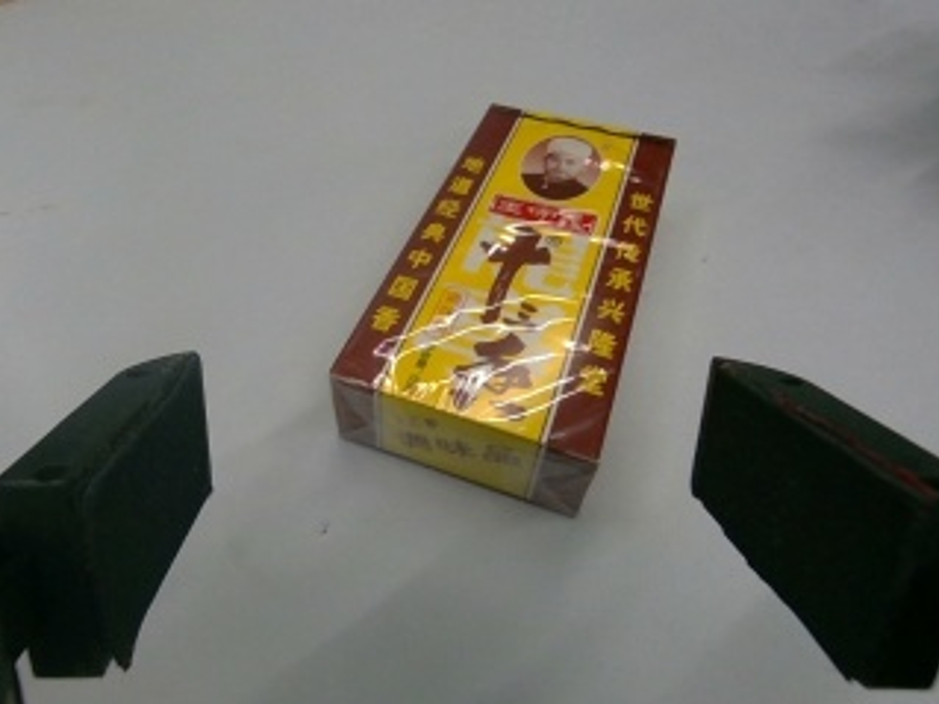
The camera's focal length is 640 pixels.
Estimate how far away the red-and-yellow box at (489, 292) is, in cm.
14.5
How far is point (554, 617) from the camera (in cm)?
12.6
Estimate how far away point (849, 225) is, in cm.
19.6
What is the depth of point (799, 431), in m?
0.07
